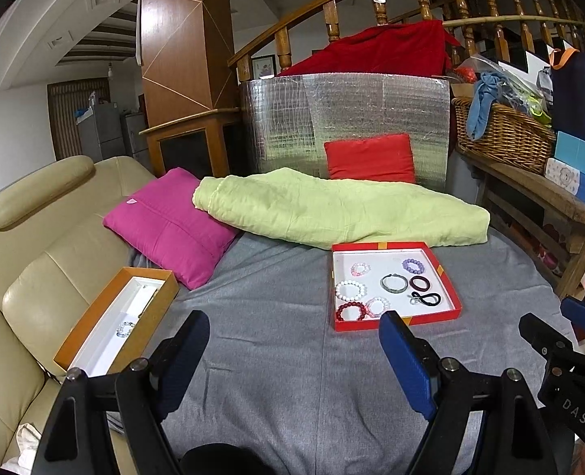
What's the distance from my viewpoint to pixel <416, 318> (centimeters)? 41.9 cm
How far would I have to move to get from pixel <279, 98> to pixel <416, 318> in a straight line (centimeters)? 109.2 cm
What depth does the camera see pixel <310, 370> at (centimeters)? 38.1 cm
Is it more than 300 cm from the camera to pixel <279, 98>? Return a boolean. false
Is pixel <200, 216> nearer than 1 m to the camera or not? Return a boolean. true
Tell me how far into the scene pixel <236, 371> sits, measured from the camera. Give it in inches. 15.3 in
